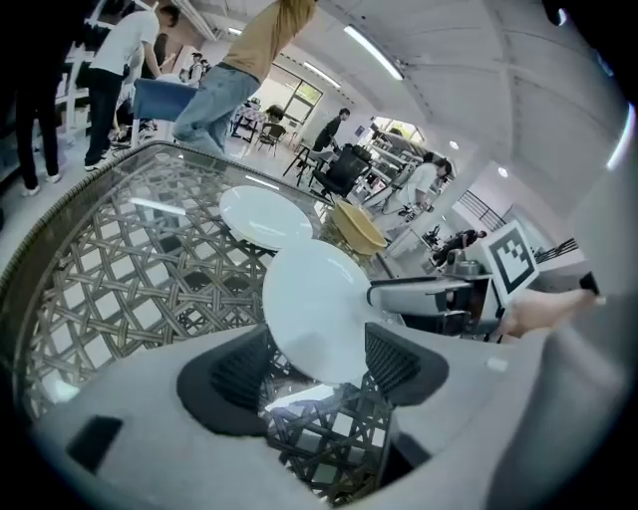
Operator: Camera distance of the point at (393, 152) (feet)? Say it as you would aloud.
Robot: nine feet
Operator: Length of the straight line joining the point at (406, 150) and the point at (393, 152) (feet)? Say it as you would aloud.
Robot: one foot
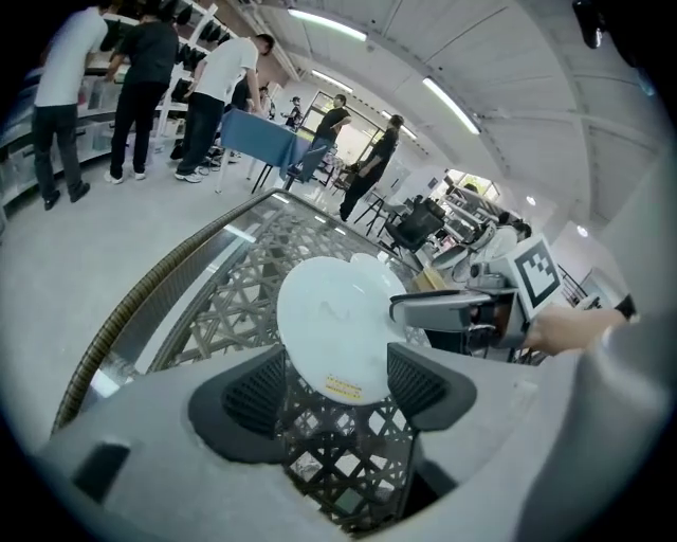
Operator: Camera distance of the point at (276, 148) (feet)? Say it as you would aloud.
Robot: three feet
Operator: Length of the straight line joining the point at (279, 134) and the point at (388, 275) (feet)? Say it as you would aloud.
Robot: four feet
